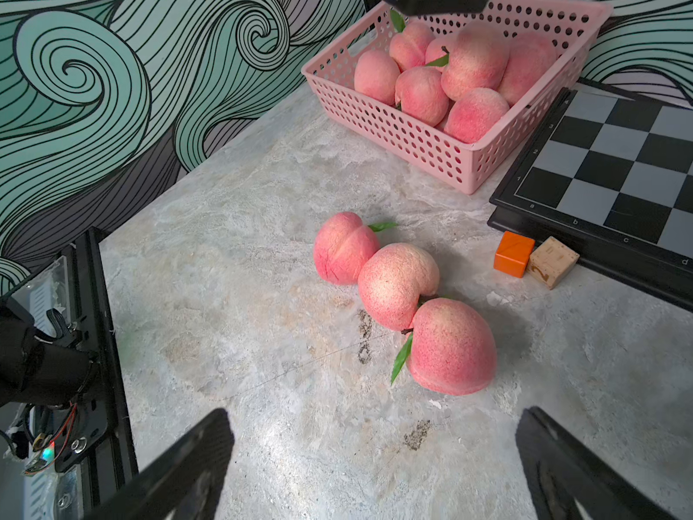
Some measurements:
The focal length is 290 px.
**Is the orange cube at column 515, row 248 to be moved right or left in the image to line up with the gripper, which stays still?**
Left.

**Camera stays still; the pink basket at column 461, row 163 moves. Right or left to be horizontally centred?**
Left.

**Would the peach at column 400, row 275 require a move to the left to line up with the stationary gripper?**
Yep.

